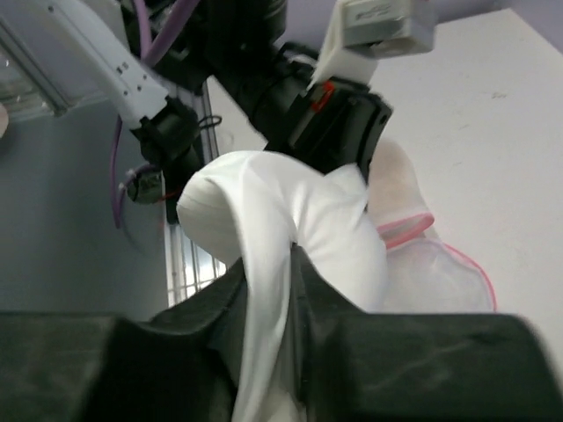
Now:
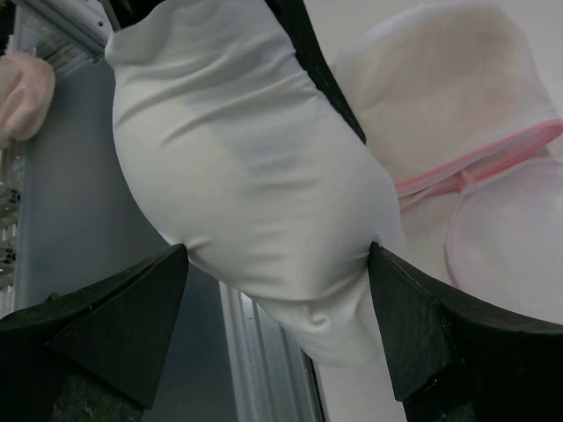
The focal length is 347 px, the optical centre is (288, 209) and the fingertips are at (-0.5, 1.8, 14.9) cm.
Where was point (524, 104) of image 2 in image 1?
[412, 202]
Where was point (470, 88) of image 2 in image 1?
[380, 187]
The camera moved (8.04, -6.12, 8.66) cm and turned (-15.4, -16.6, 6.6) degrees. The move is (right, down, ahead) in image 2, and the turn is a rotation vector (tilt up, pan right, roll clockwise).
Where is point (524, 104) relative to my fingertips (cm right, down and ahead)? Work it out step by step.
In image 1: (412, 202)
Lens distortion: small
Without the rotation = (412, 202) rotated by (15.4, 16.6, -6.6) degrees = (546, 71)
Parallax in y = 71 − 104 = -33 px
Pixels from centre = 71 − 209 = -138 px
Depth = (focal length × move down − pixels from centre × move ahead) ÷ parallax = (347 × (-6.12) − (-138) × 8.66) ÷ (-33) = (-2123.64 − (-1195.08)) ÷ (-33) = -928.56 ÷ (-33) = 28.1 cm
Right of the camera ≈ 19.4 cm
Down from the camera ≈ -8.7 cm
From the fingertips = (right, down, depth) − fingertips = (19.4, -8.7, 28.1) − (-0.5, 1.8, 14.9) = (19.9, -10.5, 13.2) cm
Between the fingers? no
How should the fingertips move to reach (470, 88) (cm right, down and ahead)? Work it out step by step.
In image 1: (380, 187)
Lens distortion: small
Without the rotation = (380, 187) rotated by (15.4, 16.6, -6.6) degrees = (501, 59)
Parallax in x = 501 − 470 = 31 px
Pixels from centre = 501 − 288 = 213 px
Depth = (focal length × move right − pixels from centre × move ahead) ÷ parallax = (347 × 8.04 − 213 × 8.66) ÷ 31 = (2789.88 − 1844.58) ÷ 31 = 945.3 ÷ 31 = 30.5 cm
Right of the camera ≈ 16.1 cm
Down from the camera ≈ -10.8 cm
From the fingertips = (right, down, depth) − fingertips = (16.1, -10.8, 30.5) − (-0.5, 1.8, 14.9) = (16.6, -12.6, 15.6) cm
Between the fingers? no
